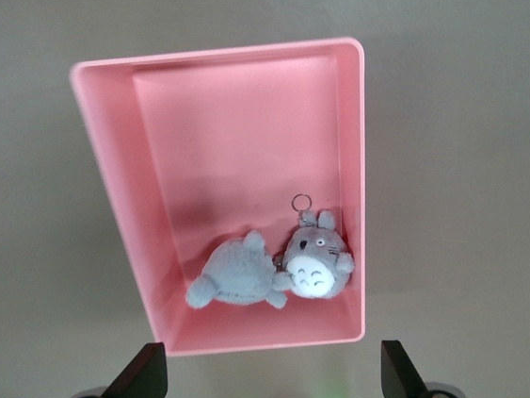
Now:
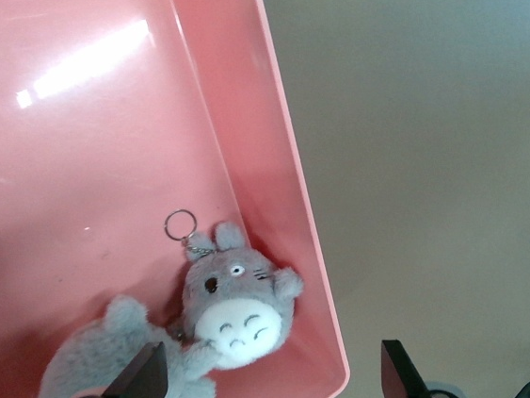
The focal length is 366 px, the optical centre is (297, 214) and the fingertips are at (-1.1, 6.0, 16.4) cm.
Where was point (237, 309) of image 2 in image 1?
[310, 264]
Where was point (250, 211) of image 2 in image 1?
[344, 210]
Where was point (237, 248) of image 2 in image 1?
[327, 229]
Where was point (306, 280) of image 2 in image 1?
[356, 266]
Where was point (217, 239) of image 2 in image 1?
[319, 219]
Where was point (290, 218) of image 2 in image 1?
[357, 224]
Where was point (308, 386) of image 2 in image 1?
[339, 328]
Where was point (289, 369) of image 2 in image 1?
[333, 314]
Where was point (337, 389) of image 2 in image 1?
[353, 338]
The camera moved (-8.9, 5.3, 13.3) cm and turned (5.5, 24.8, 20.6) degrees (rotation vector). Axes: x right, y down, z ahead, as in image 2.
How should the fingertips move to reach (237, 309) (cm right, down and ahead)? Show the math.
In image 1: (310, 264)
Lens distortion: small
Without the rotation = (310, 264) rotated by (-5.5, -24.8, -20.6) degrees = (172, 327)
Parallax in x = 172 − 237 = -65 px
Pixels from centre = 172 − 297 = -125 px
Depth = (focal length × move right − pixels from centre × move ahead) / parallax = (366 × (-8.9) − (-125) × 13.3) / (-65) = (-3257.4 − (-1662.5)) / (-65) = -1594.9 / (-65) = 24.5 cm
Right of the camera = (x − centre x) × depth / focal length = (237 − 297) × 24.5 / 366 = -4.0 cm
Down from the camera = (y − centre y) × depth / focal length = (309 − 214) × 24.5 / 366 = 6.4 cm
From the fingertips = (right, down, depth) − fingertips = (-4.0, 6.4, 24.5) − (-1.1, 6.0, 16.4) = (-2.9, 0.4, 8.1) cm
Between the fingers? no
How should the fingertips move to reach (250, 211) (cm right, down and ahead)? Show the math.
In image 1: (344, 210)
Lens distortion: small
Without the rotation = (344, 210) rotated by (-5.5, -24.8, -20.6) degrees = (187, 258)
Parallax in x = 187 − 250 = -63 px
Pixels from centre = 187 − 297 = -110 px
Depth = (focal length × move right − pixels from centre × move ahead) / parallax = (366 × (-8.9) − (-110) × 13.3) / (-63) = (-3257.4 − (-1463)) / (-63) = -1794.4 / (-63) = 28.5 cm
Right of the camera = (x − centre x) × depth / focal length = (250 − 297) × 28.5 / 366 = -3.7 cm
Down from the camera = (y − centre y) × depth / focal length = (211 − 214) × 28.5 / 366 = -0.2 cm
From the fingertips = (right, down, depth) − fingertips = (-3.7, -0.2, 28.5) − (-1.1, 6.0, 16.4) = (-2.6, -6.2, 12.1) cm
Between the fingers? no
